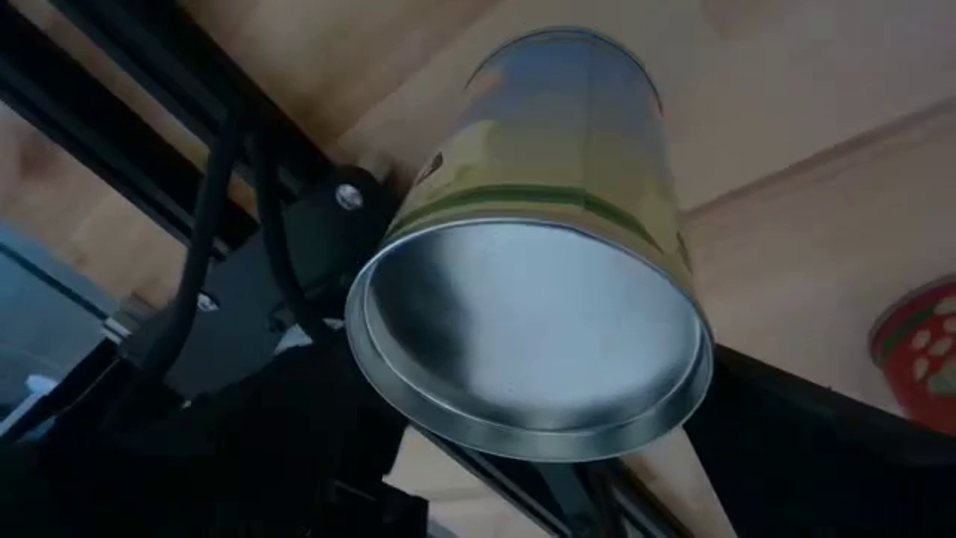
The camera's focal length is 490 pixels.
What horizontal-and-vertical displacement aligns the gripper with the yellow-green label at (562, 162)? Getting the TCP in line with the yellow-green label at (562, 162) takes 0 centimetres right and 5 centimetres up.
